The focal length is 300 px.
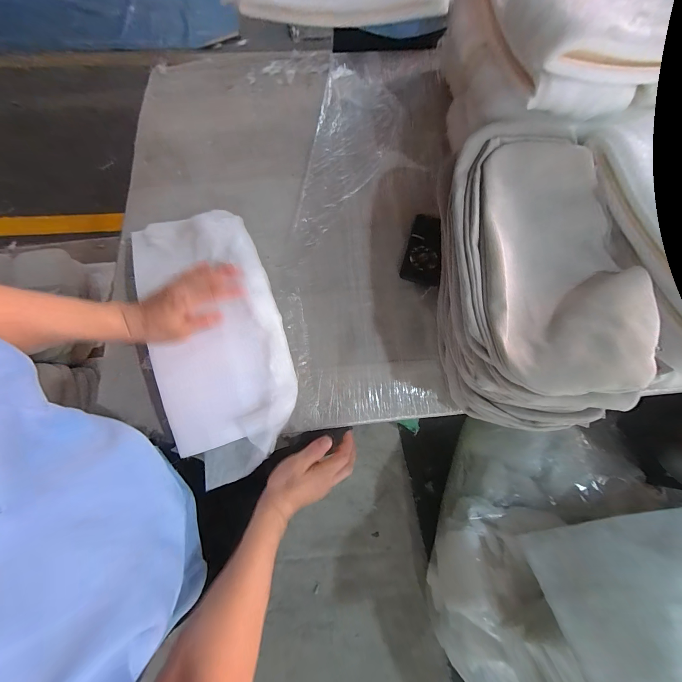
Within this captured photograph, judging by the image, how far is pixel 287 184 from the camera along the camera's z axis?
0.68 metres

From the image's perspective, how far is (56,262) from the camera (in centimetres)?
120.8

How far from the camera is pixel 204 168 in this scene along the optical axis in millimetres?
693

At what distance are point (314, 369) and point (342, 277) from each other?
20.2 centimetres

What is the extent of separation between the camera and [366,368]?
56.1 centimetres

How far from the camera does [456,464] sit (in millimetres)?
1043

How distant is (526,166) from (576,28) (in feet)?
0.56

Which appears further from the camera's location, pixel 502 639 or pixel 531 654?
pixel 502 639

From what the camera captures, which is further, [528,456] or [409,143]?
[528,456]

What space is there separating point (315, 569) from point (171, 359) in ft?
3.40

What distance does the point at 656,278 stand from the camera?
1.652ft

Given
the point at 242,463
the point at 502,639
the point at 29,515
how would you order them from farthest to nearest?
the point at 502,639
the point at 242,463
the point at 29,515

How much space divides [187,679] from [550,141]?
879 mm

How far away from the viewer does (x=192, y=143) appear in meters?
0.72

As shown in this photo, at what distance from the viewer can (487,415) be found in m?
0.51

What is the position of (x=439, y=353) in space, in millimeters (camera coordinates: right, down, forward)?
(181, 23, 546)

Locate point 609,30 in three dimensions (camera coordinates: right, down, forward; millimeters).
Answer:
(381, -440, 421)

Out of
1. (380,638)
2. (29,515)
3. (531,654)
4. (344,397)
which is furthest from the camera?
(380,638)

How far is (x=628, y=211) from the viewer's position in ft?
1.69

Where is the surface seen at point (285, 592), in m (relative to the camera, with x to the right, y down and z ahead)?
(-0.198, 0.895, 1.056)

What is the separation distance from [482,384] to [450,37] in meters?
0.78

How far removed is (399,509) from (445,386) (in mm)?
831

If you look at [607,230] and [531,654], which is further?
[531,654]
